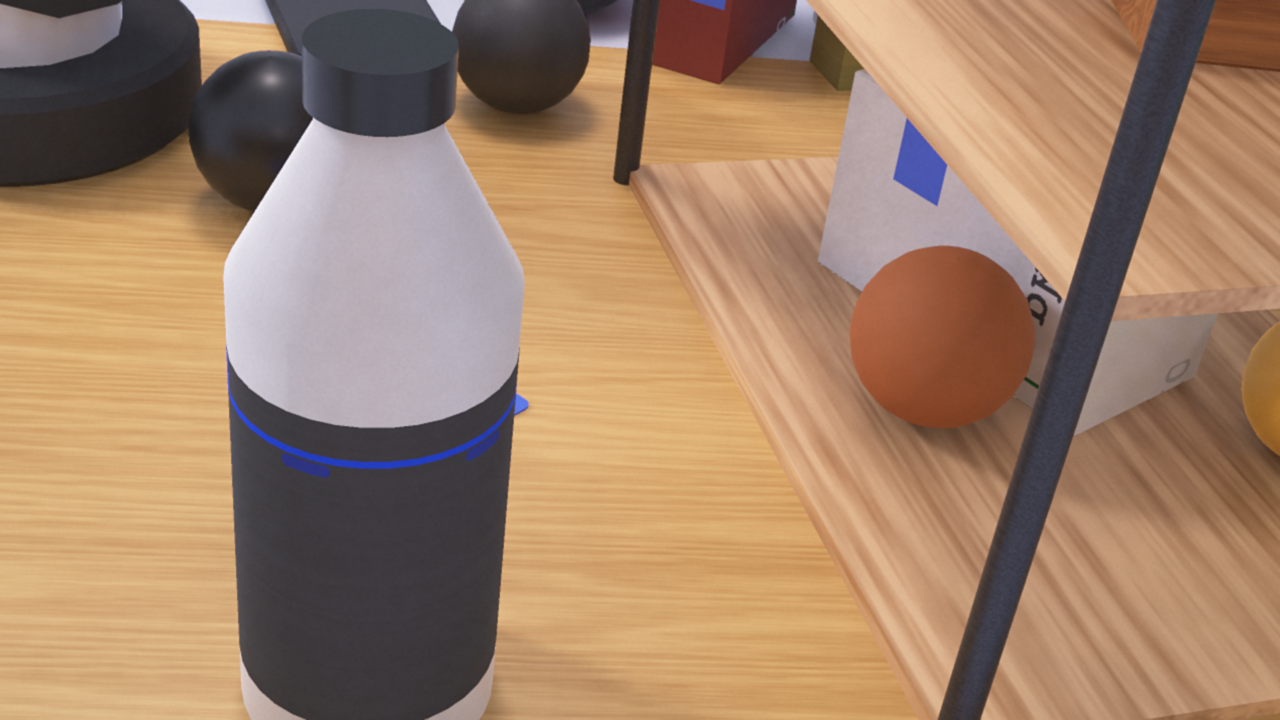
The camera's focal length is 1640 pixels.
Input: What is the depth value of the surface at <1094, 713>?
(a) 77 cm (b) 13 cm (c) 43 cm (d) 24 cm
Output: (c)
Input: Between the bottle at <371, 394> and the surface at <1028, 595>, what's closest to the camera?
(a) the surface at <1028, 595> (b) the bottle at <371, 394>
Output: (b)
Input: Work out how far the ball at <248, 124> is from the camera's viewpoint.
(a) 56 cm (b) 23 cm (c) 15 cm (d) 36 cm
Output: (a)
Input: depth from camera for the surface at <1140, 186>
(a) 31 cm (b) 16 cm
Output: (a)
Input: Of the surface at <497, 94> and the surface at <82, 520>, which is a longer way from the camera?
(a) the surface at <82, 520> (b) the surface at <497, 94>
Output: (b)
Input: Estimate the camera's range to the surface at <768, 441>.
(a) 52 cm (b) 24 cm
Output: (a)
